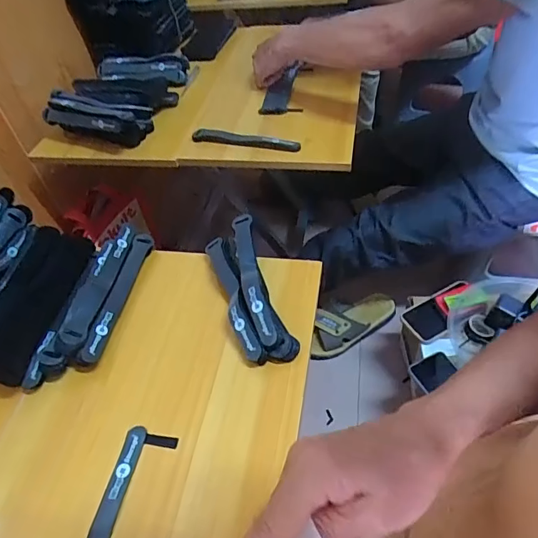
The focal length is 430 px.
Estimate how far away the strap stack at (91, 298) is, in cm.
53.0
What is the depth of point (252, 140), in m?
0.734
